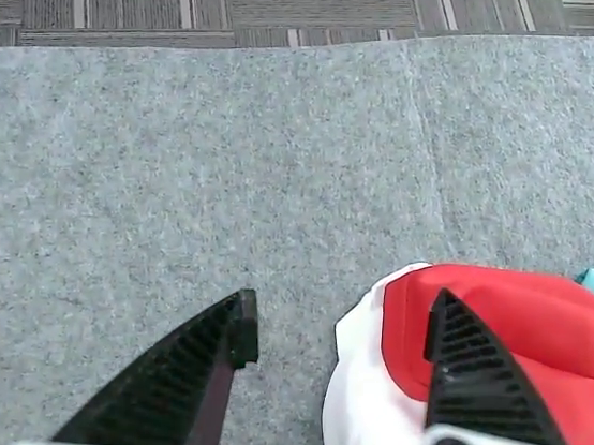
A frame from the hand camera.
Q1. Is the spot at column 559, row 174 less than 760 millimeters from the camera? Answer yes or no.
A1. Yes.

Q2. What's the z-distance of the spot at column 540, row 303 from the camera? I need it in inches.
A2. 8.9

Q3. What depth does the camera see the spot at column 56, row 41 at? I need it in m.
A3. 0.986

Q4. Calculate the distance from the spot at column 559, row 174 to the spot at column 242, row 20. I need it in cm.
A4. 91.6

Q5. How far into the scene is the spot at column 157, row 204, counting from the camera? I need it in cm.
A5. 28.3

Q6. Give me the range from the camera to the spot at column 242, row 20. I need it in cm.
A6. 109.8

